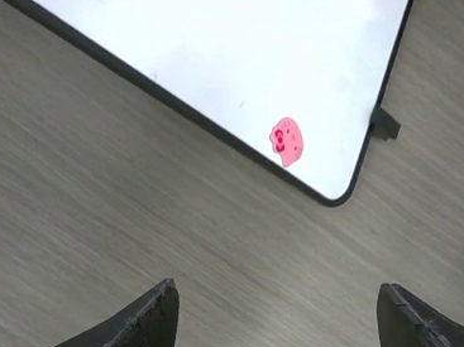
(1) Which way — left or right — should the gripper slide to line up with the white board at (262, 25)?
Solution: Left
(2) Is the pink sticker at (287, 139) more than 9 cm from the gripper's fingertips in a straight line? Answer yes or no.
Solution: Yes
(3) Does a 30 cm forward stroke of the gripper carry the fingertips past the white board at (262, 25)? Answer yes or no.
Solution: Yes
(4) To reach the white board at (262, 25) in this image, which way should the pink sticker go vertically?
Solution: Up
